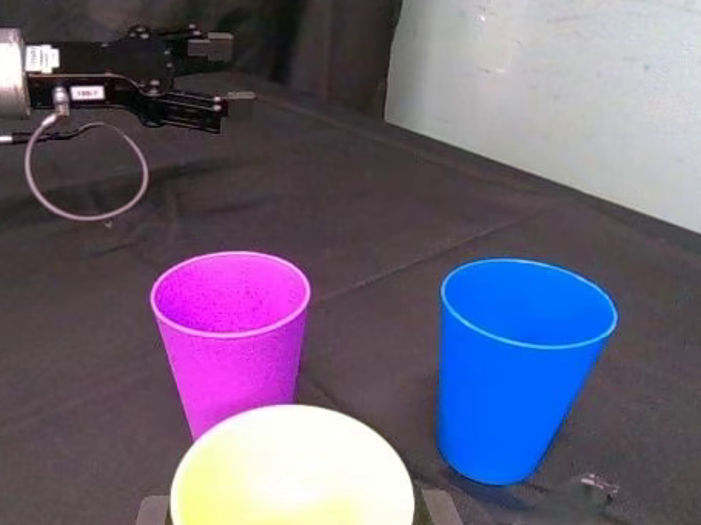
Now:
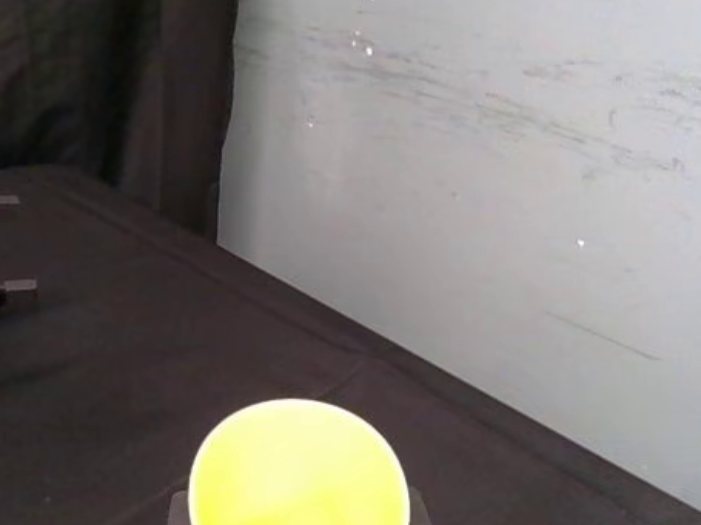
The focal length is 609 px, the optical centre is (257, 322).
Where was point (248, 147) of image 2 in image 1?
[414, 52]
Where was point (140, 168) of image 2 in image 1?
[308, 75]
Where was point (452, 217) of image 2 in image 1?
[640, 94]
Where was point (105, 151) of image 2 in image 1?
[276, 58]
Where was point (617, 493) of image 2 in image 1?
out of view
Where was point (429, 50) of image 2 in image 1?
out of view
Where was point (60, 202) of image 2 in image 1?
hidden
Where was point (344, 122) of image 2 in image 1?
[520, 8]
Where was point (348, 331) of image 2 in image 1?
[530, 182]
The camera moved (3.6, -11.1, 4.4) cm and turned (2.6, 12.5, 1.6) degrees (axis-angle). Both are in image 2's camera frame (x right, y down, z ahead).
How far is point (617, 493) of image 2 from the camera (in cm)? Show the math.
Match in image 1: out of view, so can't triangulate
Depth by eye ≈ 38.7 cm
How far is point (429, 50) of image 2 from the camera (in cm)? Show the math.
Match in image 1: out of view, so can't triangulate
Depth by eye ≈ 68.7 cm
